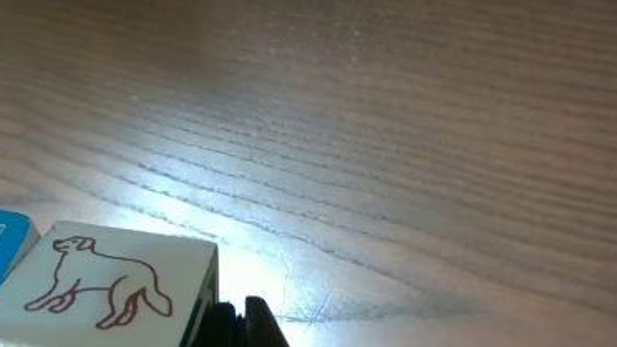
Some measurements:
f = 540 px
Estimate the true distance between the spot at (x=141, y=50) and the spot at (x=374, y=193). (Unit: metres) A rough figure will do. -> They're about 0.12 metres apart.
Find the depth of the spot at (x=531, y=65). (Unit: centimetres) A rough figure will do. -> 22 centimetres.
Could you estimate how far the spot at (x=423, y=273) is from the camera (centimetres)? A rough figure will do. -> The camera is 24 centimetres from the spot at (x=423, y=273).
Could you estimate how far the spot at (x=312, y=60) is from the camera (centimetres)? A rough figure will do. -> 22 centimetres, roughly.
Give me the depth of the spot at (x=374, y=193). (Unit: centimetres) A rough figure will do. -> I'd estimate 23 centimetres.
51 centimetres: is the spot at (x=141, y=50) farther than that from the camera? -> No
